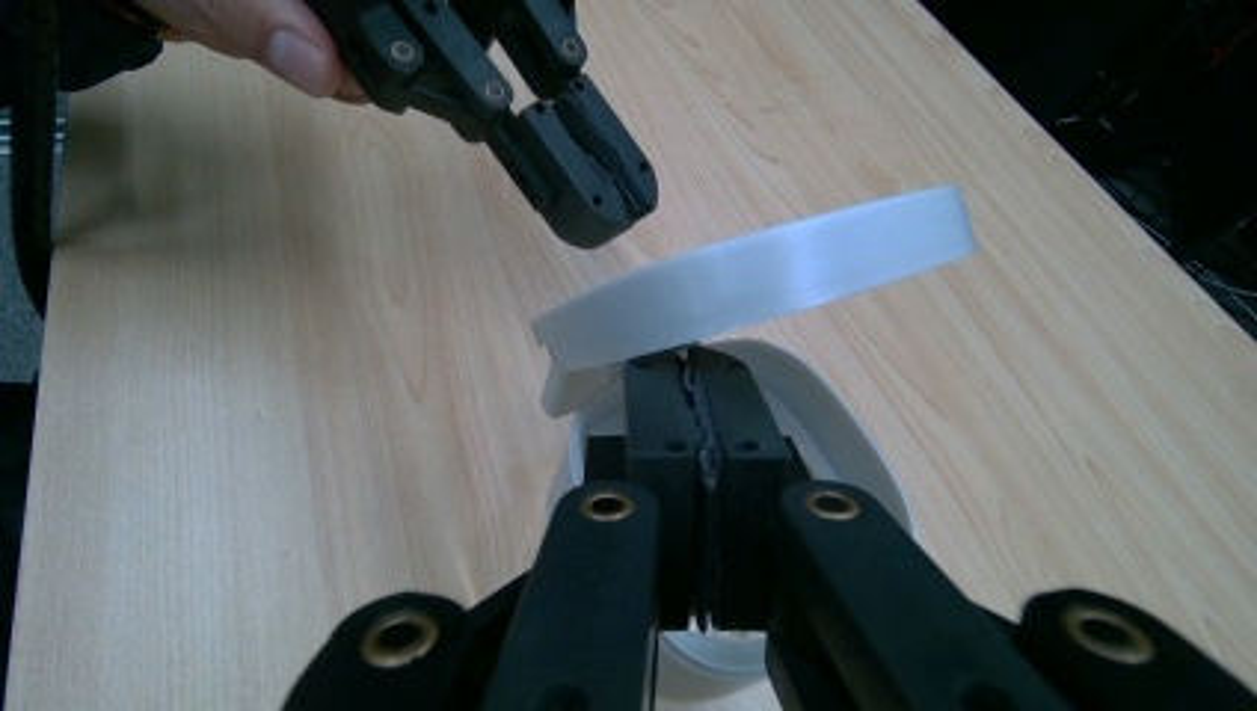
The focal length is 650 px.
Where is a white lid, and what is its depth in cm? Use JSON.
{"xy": [784, 271], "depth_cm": 8.4}
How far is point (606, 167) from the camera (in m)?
0.180
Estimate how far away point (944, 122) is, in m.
0.456
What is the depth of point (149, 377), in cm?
24.0
